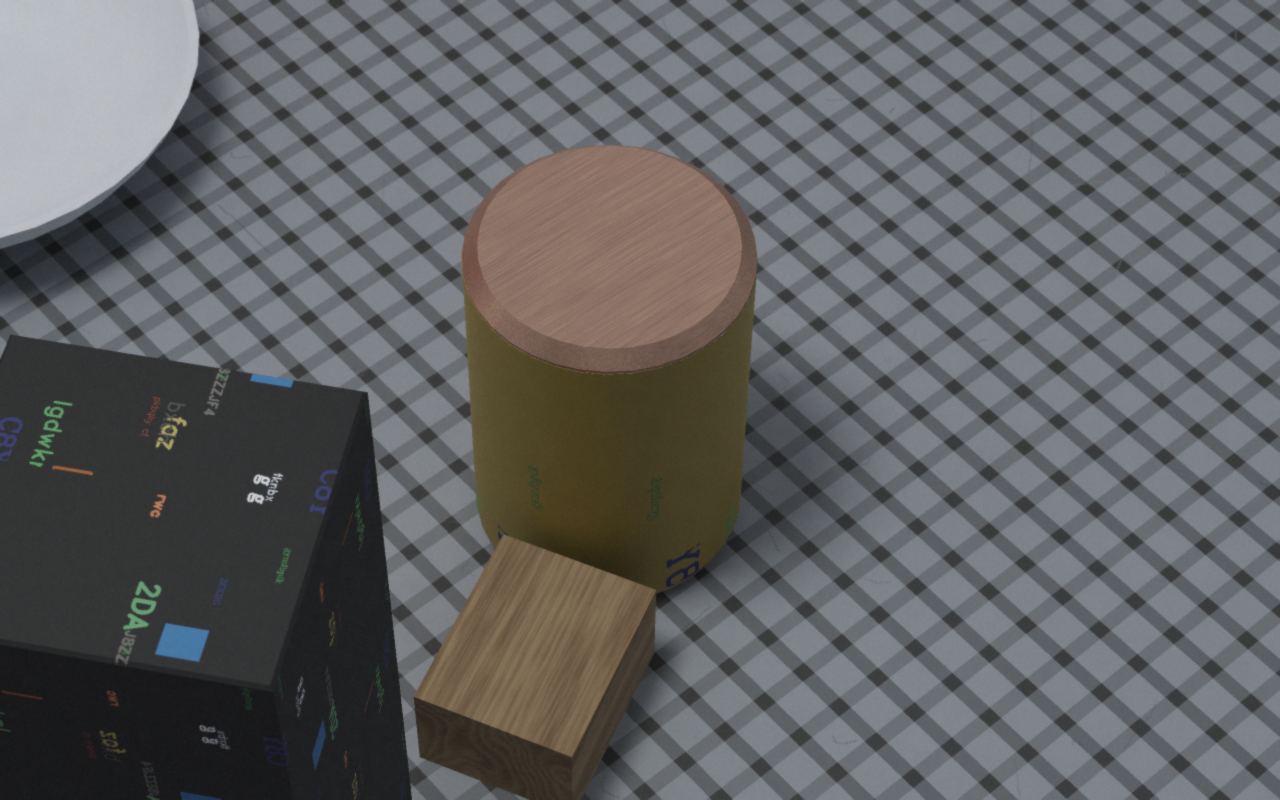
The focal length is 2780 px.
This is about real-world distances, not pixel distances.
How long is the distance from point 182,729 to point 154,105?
360 mm

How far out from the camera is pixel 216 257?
831 mm

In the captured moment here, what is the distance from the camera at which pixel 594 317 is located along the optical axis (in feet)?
2.223

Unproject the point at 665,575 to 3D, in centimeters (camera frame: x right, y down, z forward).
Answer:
(0.7, 4.7, 75.0)

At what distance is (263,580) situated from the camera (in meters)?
0.517

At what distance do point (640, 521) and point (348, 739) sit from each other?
0.161 metres

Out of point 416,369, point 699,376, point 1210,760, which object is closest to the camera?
point 699,376

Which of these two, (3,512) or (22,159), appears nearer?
(3,512)

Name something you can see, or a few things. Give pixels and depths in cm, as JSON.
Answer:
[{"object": "block", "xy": [536, 673], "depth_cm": 70.9}]

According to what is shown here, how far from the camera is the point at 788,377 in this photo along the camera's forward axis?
806 millimetres

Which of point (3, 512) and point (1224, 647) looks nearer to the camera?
point (3, 512)

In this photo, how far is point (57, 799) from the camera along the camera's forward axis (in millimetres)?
554

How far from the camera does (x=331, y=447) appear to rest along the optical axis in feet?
1.756

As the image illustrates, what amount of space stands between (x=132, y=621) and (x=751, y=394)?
1.050 ft

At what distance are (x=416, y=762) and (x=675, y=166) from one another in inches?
6.69

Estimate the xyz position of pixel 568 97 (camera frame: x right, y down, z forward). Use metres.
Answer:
(-0.022, -0.095, 0.872)

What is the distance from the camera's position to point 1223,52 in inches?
34.93

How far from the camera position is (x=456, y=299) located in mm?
822
